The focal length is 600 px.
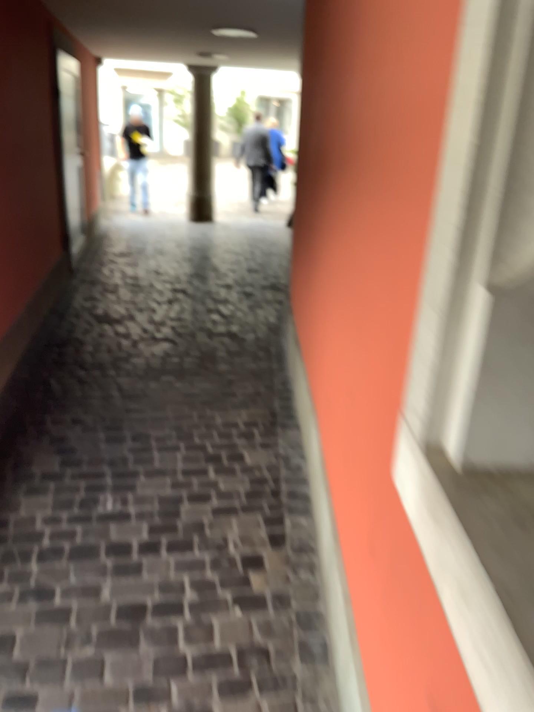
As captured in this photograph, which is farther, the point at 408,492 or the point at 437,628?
the point at 408,492

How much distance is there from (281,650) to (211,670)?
195mm

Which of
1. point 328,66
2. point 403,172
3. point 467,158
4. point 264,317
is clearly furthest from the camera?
point 264,317

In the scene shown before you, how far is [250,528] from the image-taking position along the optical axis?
211 centimetres

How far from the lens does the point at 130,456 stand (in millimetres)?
2527

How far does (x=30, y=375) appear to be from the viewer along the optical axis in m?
3.25

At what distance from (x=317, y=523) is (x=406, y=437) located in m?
1.25

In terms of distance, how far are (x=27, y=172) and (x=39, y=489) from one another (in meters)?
2.16

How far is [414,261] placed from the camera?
97cm

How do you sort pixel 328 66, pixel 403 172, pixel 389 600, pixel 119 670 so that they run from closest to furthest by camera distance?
1. pixel 389 600
2. pixel 403 172
3. pixel 119 670
4. pixel 328 66

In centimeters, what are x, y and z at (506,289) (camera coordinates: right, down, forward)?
(30, -7, 75)

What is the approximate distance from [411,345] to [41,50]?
4.07m

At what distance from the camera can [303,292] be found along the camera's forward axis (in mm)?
2850

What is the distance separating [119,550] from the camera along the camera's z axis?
197 centimetres

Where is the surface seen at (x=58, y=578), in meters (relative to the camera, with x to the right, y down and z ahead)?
(-0.63, 0.70, 1.82)

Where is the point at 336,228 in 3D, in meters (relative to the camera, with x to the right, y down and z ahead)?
(0.27, -0.46, 2.31)

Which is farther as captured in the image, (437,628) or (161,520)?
(161,520)

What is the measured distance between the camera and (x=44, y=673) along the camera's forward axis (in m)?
1.52

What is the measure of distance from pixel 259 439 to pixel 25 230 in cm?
200

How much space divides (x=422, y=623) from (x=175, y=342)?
311 cm

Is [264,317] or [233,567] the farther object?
[264,317]

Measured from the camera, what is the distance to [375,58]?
4.99 ft

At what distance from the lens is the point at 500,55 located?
75 centimetres
